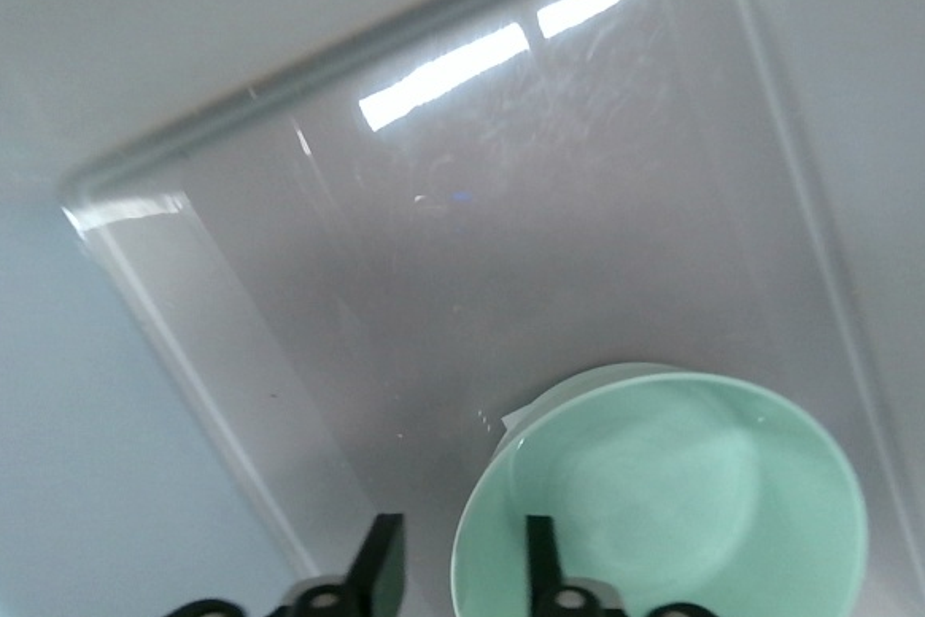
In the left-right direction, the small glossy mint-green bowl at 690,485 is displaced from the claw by 3.0 inches to the right.
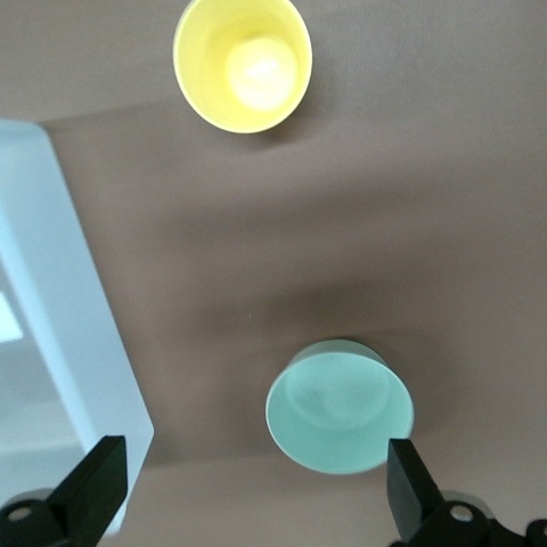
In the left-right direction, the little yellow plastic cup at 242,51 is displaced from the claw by 0.8 inches to the left.
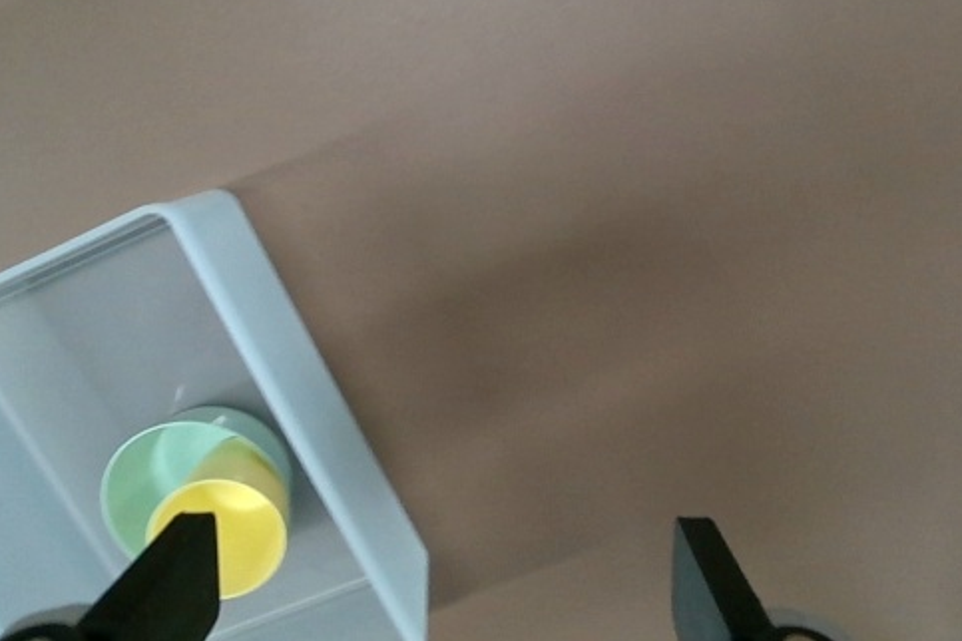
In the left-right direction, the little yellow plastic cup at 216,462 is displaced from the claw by 6.4 inches to the left.
